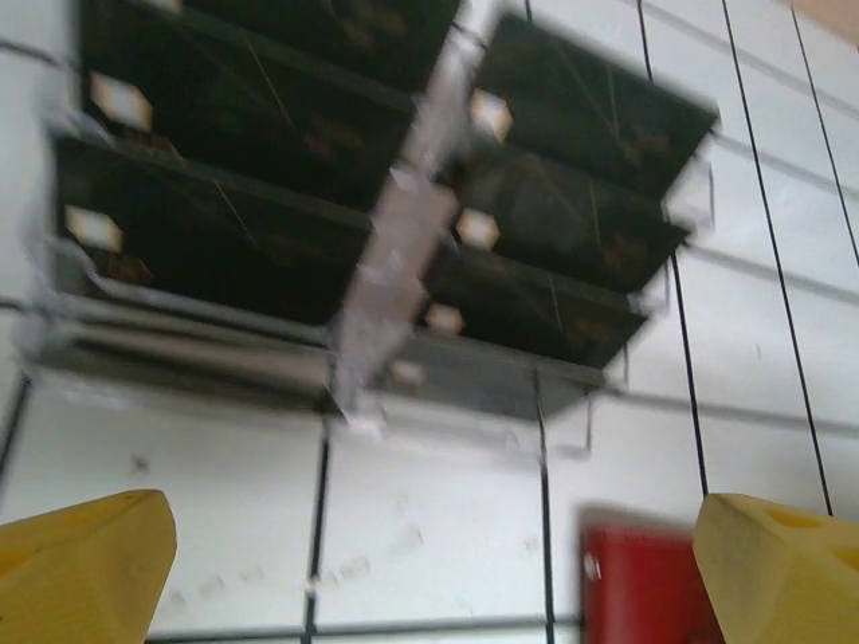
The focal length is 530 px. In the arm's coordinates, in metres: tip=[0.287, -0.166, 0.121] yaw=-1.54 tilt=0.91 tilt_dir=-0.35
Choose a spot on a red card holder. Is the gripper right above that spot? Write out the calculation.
Red card holder: pixel (642, 593)
Where the gripper would land: (297, 520)
Gap right in the image ≈ 0.147 m
Gap up in the image ≈ -0.030 m
Image right, in the arm's axes = (cos(yaw), sin(yaw)) = (cos(-1.54), sin(-1.54)) = (0.031, -1.000)
Image up, in the arm's axes = (-sin(yaw), cos(yaw)) = (1.000, 0.031)
Move = gap right × image right + gap up × image up = 0.147 × (0.031, -1.000) + (-0.030) × (1.000, 0.031) = (-0.025, -0.148) m
New position = tip + move = (0.287, -0.166) + (-0.025, -0.148) = (0.262, -0.314) m
Distance to move = √((-0.025)² + (-0.148)²) = 0.150 m
Lined up (within 0.02 m)? 0.150 ≥ 0.02, so no
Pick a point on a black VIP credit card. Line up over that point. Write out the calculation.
Black VIP credit card: pixel (183, 83)
Where the gripper would land: (297, 520)
Gap right in the image ≈ -0.056 m
Gap up in the image ≈ 0.104 m
Image right, in the arm's axes = (cos(yaw), sin(yaw)) = (cos(-1.54), sin(-1.54)) = (0.031, -1.000)
Image up, in the arm's axes = (-sin(yaw), cos(yaw)) = (1.000, 0.031)
Move = gap right × image right + gap up × image up = -0.056 × (0.031, -1.000) + 0.104 × (1.000, 0.031) = (0.102, 0.059) m
New position = tip + move = (0.287, -0.166) + (0.102, 0.059) = (0.389, -0.107) m
Distance to move = √(0.102² + 0.059²) = 0.118 m
Lined up already (within 0.02 m)? 0.118 ≥ 0.02, so no
